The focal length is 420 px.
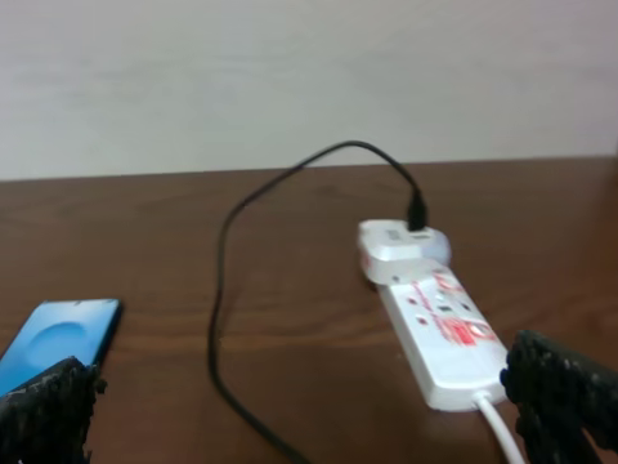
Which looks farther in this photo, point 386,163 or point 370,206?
point 386,163

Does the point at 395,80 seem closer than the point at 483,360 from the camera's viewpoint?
No

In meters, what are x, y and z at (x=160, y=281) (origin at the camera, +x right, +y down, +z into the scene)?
(-0.137, 0.046, 0.377)

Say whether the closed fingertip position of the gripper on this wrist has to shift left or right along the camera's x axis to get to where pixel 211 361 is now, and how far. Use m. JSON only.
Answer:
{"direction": "left", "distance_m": 0.065}

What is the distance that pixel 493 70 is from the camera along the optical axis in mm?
565

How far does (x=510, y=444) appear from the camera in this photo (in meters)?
0.242

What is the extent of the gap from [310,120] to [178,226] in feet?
0.778

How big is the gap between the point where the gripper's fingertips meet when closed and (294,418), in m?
0.191

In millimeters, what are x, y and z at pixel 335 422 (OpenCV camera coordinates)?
(16, 120, 265)

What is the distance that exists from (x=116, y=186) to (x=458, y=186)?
0.450 meters

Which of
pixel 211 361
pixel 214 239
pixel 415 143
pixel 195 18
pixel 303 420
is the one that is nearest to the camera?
pixel 303 420

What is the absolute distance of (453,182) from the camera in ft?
1.859

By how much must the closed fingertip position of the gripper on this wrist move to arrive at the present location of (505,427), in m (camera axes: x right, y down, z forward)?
(0.121, 0.080, 0.157)

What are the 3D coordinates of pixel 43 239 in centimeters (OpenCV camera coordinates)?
(-28.8, 0.8, 43.1)

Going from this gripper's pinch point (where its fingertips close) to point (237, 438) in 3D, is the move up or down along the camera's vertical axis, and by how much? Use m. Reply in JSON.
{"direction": "down", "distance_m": 0.092}

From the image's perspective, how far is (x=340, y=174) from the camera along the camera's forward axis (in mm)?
582

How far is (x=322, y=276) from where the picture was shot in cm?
39.0

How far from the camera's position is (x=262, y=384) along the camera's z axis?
28.6 centimetres

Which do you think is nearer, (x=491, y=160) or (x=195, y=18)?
(x=195, y=18)

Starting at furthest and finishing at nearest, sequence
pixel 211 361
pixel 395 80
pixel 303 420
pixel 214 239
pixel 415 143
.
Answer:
pixel 415 143 > pixel 395 80 > pixel 214 239 > pixel 211 361 > pixel 303 420

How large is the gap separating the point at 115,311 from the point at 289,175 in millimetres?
308

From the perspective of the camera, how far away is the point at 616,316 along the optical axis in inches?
14.02

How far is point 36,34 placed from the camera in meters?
0.482

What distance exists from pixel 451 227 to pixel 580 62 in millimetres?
316

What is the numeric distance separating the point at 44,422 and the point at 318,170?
532mm

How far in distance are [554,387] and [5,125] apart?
66.3cm

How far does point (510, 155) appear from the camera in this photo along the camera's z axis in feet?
2.062
